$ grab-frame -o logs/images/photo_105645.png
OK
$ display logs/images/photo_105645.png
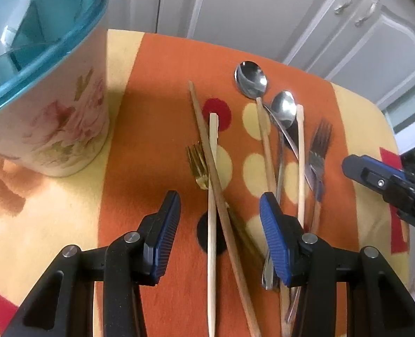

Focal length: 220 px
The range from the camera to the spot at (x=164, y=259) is 8.4 centimeters.
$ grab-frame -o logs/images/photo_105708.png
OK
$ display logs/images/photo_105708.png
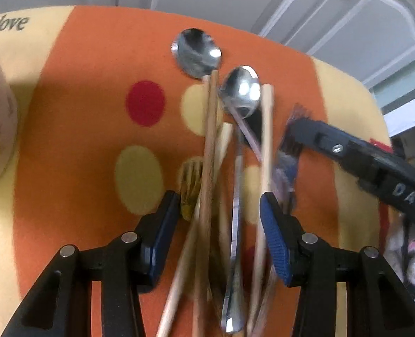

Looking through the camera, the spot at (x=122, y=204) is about 12.2 centimeters away.
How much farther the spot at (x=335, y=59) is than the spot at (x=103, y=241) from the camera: 40.0 centimeters.
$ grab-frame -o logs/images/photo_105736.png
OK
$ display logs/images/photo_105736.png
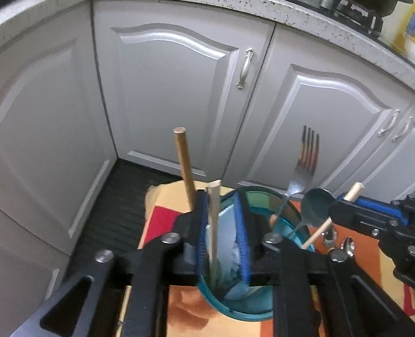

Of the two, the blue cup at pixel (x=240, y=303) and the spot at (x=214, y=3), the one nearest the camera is the blue cup at pixel (x=240, y=303).
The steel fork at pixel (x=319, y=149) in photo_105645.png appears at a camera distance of 21.2 centimeters.
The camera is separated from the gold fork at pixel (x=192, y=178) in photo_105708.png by 13.8 centimeters.
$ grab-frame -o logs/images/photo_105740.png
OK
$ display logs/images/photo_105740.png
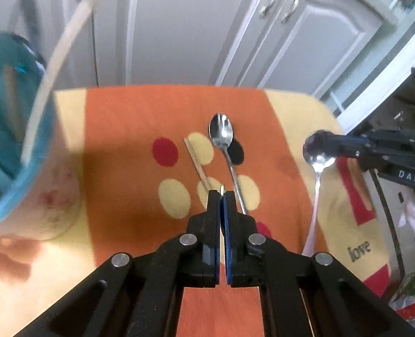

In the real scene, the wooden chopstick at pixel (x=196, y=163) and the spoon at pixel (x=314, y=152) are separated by 12.5 centimeters, point to point.
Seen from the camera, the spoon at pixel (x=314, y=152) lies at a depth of 20.0 centimeters.
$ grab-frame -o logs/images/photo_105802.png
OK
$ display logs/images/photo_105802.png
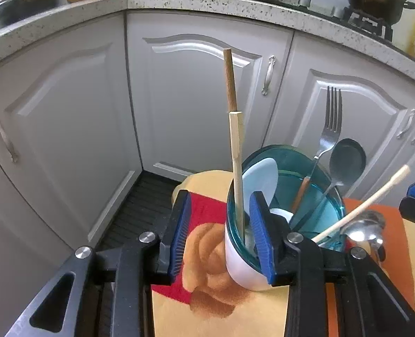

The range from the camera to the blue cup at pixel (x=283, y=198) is 22.1 centimeters.
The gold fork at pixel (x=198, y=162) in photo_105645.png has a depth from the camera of 18.0 centimeters.
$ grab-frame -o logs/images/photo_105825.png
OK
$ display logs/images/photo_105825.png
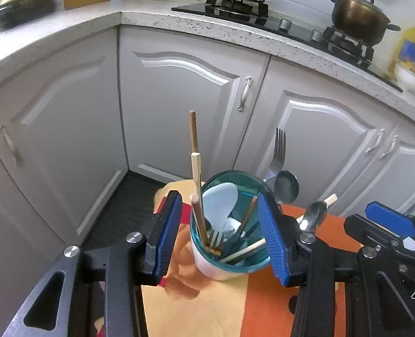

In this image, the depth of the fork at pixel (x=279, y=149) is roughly 25.4 centimeters.
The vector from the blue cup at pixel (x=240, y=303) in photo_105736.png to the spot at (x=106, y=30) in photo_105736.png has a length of 61.1 centimeters.
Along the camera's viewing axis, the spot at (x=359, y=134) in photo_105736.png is 51.6 centimeters out.
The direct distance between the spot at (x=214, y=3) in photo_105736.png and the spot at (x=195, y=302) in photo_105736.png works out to 50.3 centimeters.
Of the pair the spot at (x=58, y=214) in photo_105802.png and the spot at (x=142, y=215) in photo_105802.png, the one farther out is the spot at (x=142, y=215) in photo_105802.png.
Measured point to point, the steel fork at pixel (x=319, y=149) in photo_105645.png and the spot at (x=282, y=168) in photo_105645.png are 5.8 centimeters apart.
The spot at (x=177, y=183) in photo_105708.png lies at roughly 13.5 centimeters from the camera.
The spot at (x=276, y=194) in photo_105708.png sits 15.1 centimeters from the camera.
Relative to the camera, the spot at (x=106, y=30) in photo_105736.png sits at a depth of 42.7 centimeters.
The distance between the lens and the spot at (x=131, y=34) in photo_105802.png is 49.9 centimeters.
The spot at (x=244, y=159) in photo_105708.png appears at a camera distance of 15.2 centimeters.
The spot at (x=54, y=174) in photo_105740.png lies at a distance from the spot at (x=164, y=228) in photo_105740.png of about 11.7 centimeters.
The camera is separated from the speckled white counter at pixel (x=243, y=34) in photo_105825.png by 42.9 centimeters.
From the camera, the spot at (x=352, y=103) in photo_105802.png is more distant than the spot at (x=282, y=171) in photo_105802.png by 24.0 centimeters.
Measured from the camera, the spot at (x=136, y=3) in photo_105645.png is 39.3 centimeters away.
